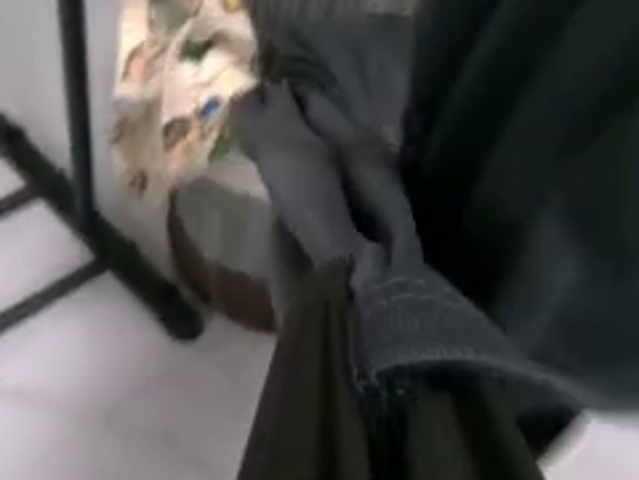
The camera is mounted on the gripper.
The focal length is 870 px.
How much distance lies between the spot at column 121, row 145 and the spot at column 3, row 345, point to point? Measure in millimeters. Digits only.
379
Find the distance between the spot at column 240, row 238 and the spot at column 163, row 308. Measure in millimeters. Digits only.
203
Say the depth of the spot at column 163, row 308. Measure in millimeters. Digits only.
963
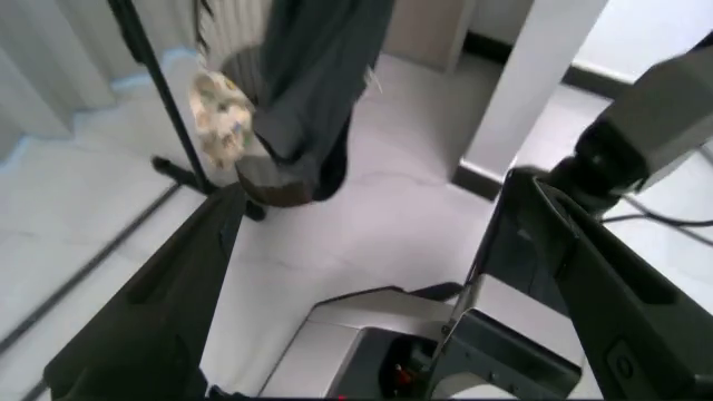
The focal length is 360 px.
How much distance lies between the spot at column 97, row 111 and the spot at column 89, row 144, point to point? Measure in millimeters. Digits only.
155
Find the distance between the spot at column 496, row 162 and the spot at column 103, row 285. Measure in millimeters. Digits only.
1094
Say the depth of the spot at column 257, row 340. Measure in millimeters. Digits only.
840
